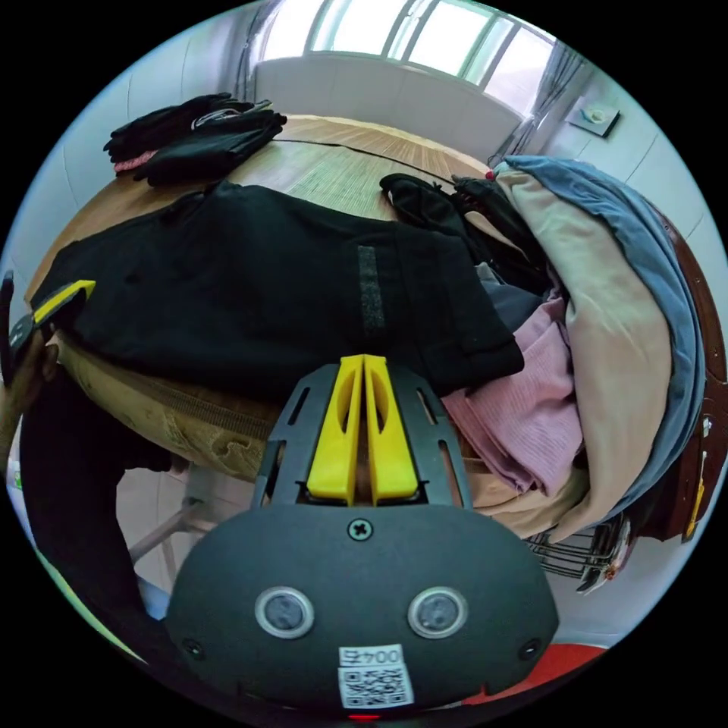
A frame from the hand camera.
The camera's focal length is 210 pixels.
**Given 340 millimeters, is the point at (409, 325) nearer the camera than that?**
Yes

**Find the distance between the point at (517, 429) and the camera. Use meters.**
0.154 meters

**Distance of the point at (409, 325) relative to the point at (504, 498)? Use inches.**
10.2 inches

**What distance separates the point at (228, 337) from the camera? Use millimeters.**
144 millimeters

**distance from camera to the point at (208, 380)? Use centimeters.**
13.7 centimeters

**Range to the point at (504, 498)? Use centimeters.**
21.6 centimeters

